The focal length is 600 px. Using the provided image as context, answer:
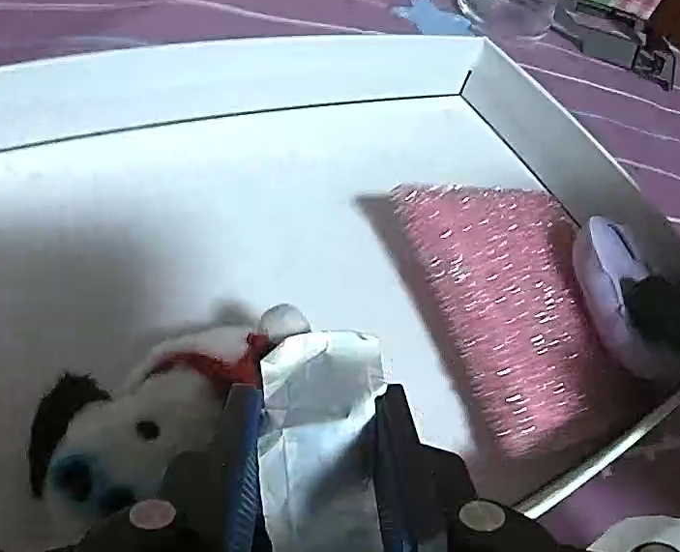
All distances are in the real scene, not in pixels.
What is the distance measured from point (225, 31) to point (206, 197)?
0.433 ft

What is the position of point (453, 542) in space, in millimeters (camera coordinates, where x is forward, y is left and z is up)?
(75, -16, -37)

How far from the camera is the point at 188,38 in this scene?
0.944ft

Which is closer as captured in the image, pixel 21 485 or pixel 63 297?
pixel 21 485

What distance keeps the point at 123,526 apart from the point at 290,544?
0.047m

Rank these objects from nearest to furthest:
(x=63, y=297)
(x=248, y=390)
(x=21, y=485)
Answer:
1. (x=248, y=390)
2. (x=21, y=485)
3. (x=63, y=297)

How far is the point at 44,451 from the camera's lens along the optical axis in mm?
123

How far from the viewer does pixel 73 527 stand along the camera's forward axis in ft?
0.359

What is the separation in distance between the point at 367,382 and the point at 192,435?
0.131 feet

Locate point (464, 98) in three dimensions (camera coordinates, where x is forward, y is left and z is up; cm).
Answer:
(31.1, -6.9, 9.7)

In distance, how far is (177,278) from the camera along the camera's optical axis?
0.640ft

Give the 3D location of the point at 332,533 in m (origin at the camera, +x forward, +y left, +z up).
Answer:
(0.112, 0.001, -0.052)

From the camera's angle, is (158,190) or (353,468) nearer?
(353,468)

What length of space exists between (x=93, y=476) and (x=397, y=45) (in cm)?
22.9

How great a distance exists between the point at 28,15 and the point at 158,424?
26.4 cm

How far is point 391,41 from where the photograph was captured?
0.858ft

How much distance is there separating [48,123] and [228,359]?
5.32 inches

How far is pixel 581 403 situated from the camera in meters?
0.184

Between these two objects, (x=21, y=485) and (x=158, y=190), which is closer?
(x=21, y=485)

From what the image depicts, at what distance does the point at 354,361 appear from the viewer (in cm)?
12.8

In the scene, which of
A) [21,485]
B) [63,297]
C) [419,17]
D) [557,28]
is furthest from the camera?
[557,28]

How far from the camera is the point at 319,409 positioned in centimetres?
12.2

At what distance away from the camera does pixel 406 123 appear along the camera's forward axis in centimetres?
28.3
